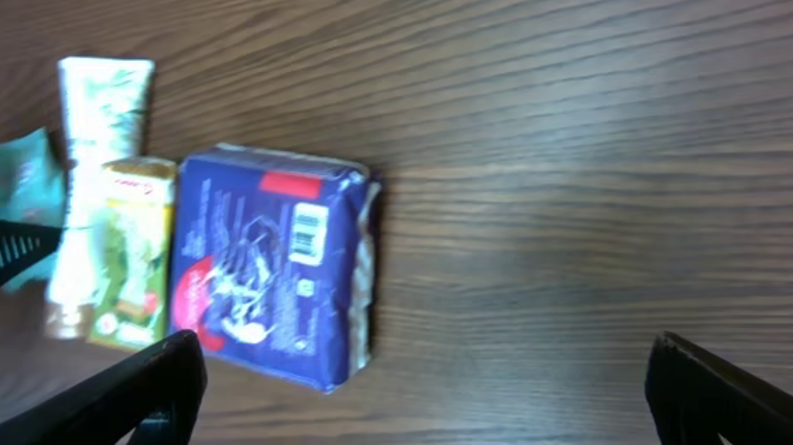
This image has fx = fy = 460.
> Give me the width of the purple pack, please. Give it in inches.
5.0 inches
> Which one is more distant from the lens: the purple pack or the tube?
the tube
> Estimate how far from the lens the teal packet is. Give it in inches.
14.6 inches
